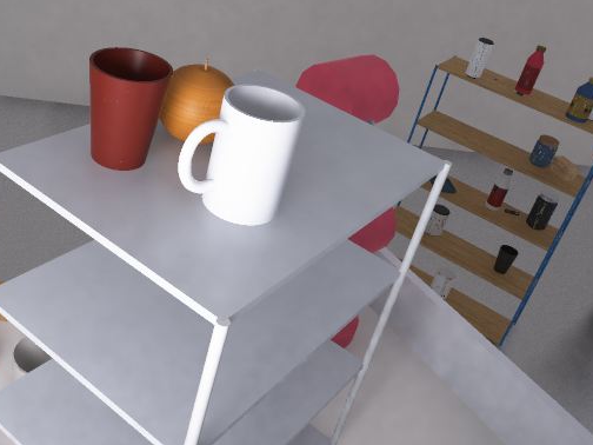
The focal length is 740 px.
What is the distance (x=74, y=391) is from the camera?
0.806m

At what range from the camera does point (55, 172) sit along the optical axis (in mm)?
605

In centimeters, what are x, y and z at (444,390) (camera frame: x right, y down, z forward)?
(22.9, 26.2, 120.5)

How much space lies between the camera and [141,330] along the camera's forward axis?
696mm

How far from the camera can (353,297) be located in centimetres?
82.3

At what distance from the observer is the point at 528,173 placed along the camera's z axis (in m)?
2.611

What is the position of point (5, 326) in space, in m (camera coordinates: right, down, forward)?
(-0.426, 0.153, 1.066)

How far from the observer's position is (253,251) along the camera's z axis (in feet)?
1.920

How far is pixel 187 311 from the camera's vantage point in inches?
28.90

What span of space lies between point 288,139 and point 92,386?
0.269 m

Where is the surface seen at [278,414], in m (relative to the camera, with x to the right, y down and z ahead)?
(-0.022, 0.218, 0.858)

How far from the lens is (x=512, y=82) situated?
266.9cm

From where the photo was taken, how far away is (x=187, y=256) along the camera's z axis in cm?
55.9
